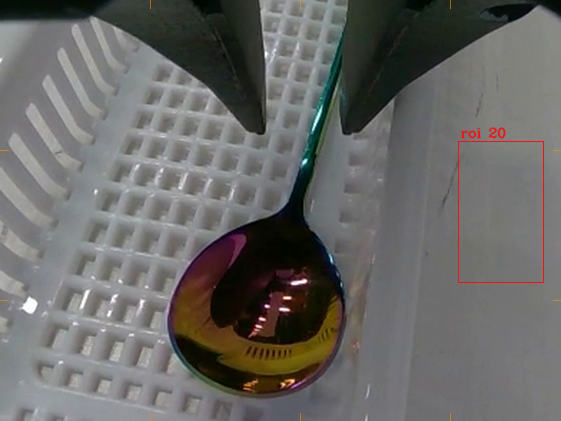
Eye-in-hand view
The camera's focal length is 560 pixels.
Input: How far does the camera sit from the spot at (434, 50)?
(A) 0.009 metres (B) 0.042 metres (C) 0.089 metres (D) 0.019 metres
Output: (C) 0.089 metres
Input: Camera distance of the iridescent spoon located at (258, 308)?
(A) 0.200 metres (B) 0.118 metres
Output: (B) 0.118 metres
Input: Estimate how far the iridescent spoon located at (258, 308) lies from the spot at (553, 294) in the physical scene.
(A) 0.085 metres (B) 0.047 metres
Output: (A) 0.085 metres
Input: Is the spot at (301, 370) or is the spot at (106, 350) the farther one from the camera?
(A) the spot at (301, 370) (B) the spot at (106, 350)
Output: (B) the spot at (106, 350)
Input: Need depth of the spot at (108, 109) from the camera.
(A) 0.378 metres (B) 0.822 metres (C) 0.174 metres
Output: (C) 0.174 metres
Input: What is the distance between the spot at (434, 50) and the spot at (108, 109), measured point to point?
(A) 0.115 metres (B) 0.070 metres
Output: (A) 0.115 metres
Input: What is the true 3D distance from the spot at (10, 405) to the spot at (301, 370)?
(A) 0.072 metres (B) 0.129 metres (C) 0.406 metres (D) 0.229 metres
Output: (A) 0.072 metres
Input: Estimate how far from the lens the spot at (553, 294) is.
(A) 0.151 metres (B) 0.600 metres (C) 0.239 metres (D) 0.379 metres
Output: (A) 0.151 metres
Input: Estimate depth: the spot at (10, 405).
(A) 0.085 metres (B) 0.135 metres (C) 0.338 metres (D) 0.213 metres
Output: (B) 0.135 metres
